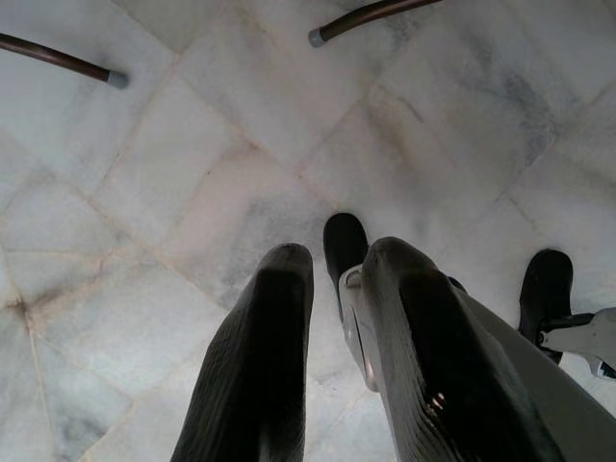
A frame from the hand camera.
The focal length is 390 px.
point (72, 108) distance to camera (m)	0.640
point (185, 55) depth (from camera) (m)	0.629
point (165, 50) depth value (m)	0.629
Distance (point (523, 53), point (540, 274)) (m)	0.356
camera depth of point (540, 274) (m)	0.625
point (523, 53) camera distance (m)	0.614
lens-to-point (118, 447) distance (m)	0.674
